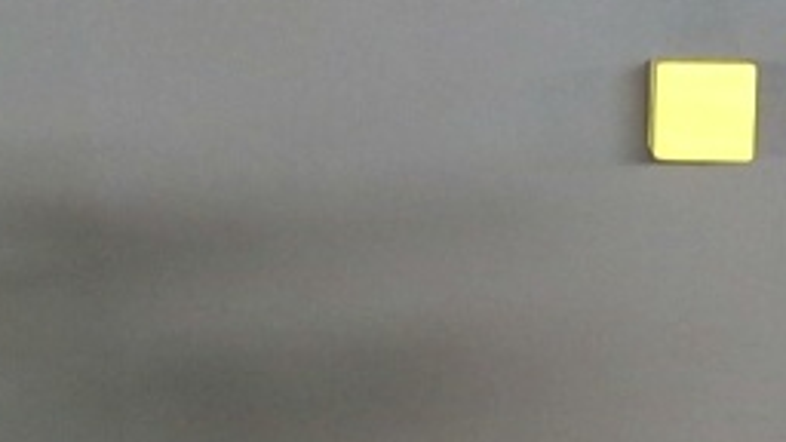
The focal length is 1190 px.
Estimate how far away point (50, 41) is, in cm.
64.7
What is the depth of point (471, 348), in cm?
66.1
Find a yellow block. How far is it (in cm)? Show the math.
Position in the image: (704, 96)
Edge pixels: (649, 110), (756, 110)
Span in pixels = 756 − 649 = 107 px
True span ≈ 5.5 cm
Depth = focal length × true span / span in pixels = 1190 × 5.5 / 107 = 61.2 cm
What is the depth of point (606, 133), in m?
0.647
